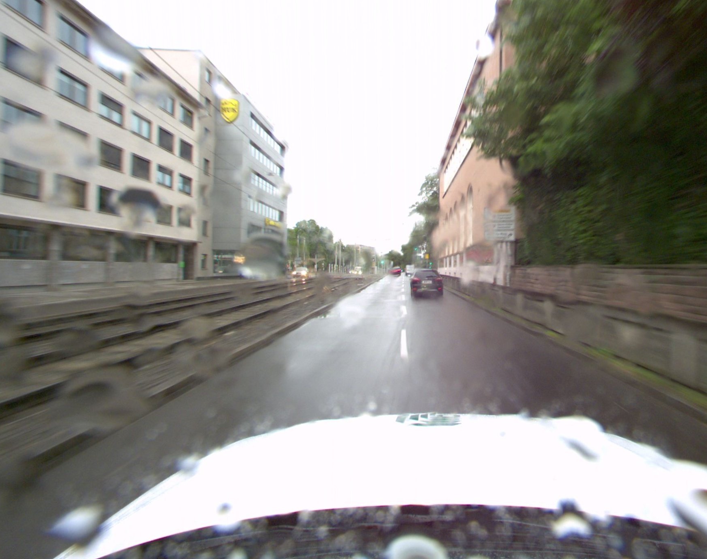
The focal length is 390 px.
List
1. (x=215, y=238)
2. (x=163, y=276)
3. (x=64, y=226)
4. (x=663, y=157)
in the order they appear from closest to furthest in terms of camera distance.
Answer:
(x=663, y=157) < (x=64, y=226) < (x=163, y=276) < (x=215, y=238)

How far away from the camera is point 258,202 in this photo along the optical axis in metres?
48.5

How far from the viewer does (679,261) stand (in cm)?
723

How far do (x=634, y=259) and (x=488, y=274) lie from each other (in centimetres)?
1411

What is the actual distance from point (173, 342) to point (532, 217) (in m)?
13.3

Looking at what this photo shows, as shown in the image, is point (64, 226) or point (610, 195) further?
point (64, 226)

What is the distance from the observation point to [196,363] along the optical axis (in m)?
6.48

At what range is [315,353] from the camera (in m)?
7.24

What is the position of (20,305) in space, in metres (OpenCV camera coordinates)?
(-13.66, 1.02, 19.45)

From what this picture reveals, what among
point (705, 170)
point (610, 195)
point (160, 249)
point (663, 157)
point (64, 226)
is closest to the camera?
point (705, 170)

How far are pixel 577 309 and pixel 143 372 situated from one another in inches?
281

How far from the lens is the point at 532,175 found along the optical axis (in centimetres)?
1438

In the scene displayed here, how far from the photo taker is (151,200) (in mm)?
33791

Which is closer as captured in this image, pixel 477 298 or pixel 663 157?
pixel 663 157

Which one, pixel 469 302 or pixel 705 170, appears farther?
pixel 469 302

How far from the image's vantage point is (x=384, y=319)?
37.7ft

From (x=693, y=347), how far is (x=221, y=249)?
4314cm

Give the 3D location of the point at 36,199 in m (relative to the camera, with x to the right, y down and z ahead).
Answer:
(-16.58, -4.33, 24.43)

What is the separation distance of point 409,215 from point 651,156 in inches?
2282

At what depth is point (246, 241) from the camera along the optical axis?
44848 millimetres

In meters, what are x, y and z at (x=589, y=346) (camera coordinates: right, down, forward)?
(3.79, 1.08, 5.80)

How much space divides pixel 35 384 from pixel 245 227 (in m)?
39.5

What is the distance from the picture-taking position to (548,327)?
25.9 feet
